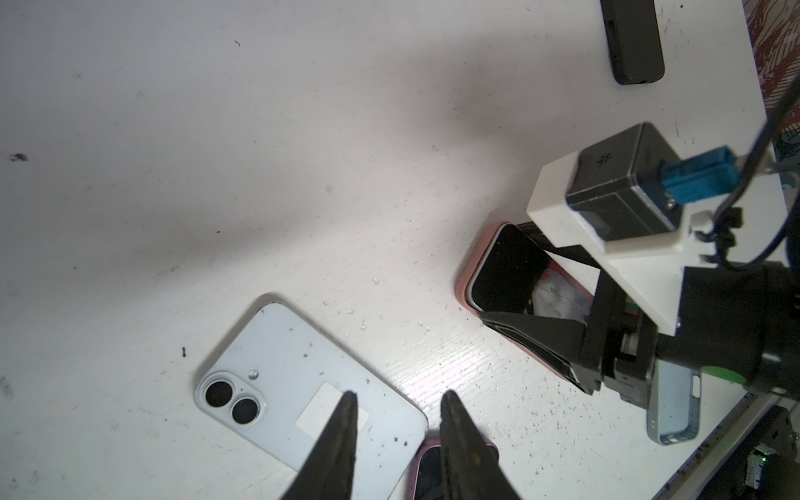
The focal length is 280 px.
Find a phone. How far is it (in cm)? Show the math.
Location: (271, 389)
Endpoints: (227, 347), (408, 464)
Apparent size = √((408 − 227)² + (464 − 347)²) = 216 px
Physical size ≈ 14.4 cm
Distance from the camera = focal length × physical size ÷ apparent size = 280 × 14.4 ÷ 216 = 18.7 cm
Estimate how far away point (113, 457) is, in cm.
15.3
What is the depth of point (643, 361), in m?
0.140
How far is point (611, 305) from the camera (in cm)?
15.6
